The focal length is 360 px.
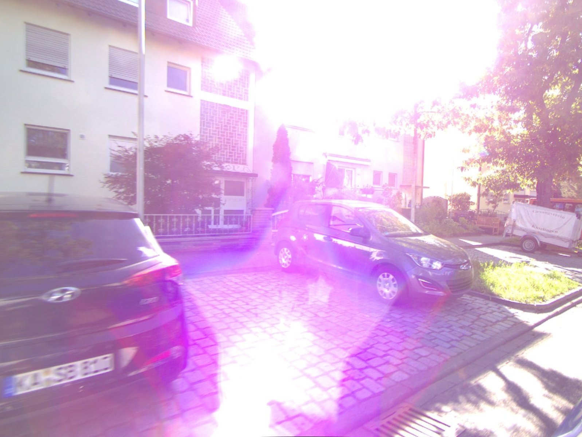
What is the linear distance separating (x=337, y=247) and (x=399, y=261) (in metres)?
1.27

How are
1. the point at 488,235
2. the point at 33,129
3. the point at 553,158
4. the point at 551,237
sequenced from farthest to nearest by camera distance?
the point at 488,235 > the point at 553,158 > the point at 551,237 > the point at 33,129

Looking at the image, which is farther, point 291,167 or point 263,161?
point 263,161

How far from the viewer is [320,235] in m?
6.65

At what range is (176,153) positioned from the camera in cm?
950

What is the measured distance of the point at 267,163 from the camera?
15.7m

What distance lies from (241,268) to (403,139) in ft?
57.0

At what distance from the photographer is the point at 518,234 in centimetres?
1280

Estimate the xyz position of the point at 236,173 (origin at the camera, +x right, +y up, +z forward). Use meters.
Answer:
(-2.07, 1.65, 13.97)

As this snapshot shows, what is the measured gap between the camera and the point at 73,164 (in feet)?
37.5

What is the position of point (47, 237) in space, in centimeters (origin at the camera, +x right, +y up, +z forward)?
(-148, -11, 228)

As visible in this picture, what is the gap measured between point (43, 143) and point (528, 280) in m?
13.0

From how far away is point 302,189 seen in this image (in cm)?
1521

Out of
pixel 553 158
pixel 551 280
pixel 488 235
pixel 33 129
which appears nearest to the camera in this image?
pixel 551 280

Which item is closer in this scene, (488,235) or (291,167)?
(291,167)

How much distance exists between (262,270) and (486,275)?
4.38 meters

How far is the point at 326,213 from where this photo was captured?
6777 mm

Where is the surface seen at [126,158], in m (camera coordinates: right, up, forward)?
(-3.92, 1.37, 8.76)

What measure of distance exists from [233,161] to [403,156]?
11677 millimetres

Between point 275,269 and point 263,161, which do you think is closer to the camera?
point 275,269

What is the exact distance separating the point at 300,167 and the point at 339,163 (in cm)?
251

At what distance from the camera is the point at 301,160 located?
16.9 metres

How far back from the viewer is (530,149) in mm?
13914
